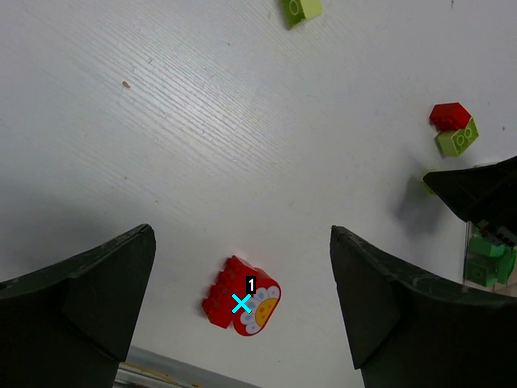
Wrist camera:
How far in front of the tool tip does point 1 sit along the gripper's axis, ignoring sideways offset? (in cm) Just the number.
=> 3.4
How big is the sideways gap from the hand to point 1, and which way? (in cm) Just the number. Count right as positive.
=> -0.6
